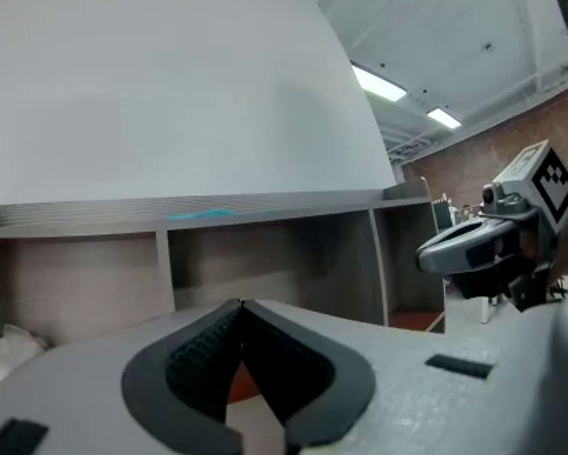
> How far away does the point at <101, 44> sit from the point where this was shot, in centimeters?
That's 22.9 centimeters.
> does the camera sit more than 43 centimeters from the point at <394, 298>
yes
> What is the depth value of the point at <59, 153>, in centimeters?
Depth: 20.0 centimeters.
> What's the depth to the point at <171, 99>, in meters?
About 0.307 meters from the camera.
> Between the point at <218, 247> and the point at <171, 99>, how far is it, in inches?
I get 11.6 inches.
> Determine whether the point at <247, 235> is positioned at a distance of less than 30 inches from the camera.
yes
